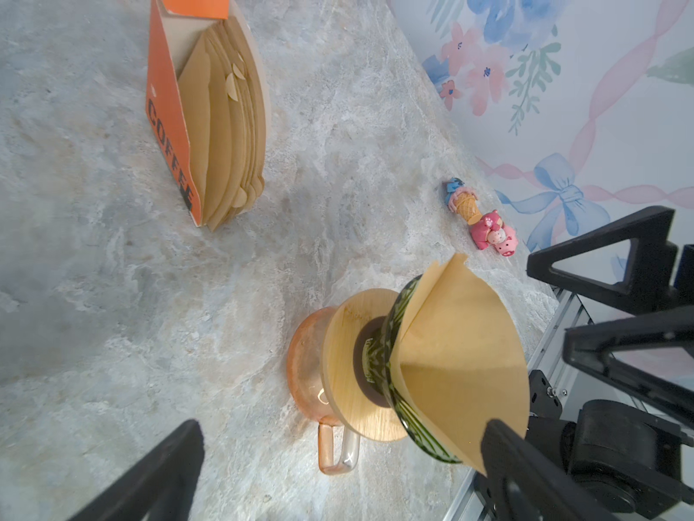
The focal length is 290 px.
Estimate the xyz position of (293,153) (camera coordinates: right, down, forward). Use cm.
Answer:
(-6.3, -11.7, 34.5)

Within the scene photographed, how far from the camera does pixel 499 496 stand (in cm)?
8.3

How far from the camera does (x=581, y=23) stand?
405 mm

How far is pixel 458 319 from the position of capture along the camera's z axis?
0.183 m

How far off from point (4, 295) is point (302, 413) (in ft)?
0.772

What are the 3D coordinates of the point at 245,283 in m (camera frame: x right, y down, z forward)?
(-0.097, 0.021, 0.279)

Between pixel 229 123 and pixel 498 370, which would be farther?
pixel 229 123

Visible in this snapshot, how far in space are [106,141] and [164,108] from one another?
73 mm

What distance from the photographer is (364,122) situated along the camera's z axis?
414mm

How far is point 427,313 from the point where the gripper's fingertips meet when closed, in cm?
11.1

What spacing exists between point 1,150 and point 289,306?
24.9 cm

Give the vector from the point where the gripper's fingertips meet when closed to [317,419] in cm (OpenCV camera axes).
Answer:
(-2.5, 8.1, 16.7)

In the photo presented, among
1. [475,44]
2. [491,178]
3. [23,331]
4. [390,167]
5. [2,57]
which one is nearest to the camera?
[23,331]

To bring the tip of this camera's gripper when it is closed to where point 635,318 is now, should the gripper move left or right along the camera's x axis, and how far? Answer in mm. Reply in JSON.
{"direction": "right", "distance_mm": 117}

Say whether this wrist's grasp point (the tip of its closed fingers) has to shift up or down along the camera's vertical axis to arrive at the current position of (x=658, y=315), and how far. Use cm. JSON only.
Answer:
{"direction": "up", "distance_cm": 3.3}

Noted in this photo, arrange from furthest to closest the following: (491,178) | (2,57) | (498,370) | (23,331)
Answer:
(491,178), (2,57), (23,331), (498,370)

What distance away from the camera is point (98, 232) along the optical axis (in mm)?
236

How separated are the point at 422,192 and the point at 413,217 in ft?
0.153

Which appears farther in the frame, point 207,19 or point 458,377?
point 207,19

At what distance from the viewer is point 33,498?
18.1cm

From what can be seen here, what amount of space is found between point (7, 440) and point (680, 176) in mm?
734

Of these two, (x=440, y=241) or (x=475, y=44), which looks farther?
(x=475, y=44)

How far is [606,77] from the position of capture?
0.409 metres

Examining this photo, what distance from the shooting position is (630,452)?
26.9 centimetres

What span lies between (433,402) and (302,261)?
18.5 cm

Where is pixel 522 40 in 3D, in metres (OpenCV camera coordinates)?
(0.271, -0.317, 0.457)

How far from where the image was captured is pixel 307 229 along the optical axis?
0.326m
